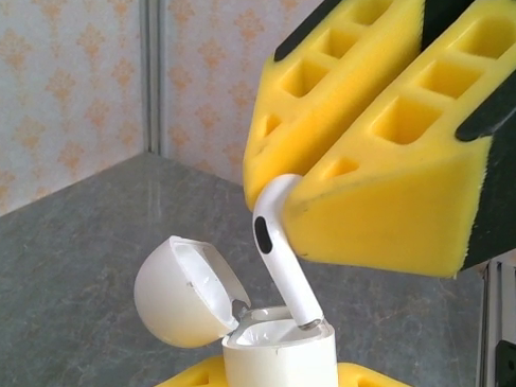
**If a robot used the lid's position as its estimate of where the white earbud at (271, 241) is, which way would that estimate be off in the image, right or left?**
Left.

**After turning the image 90 degrees counterclockwise, is the white earbud at (271, 241) below or above the lid?**
Above.

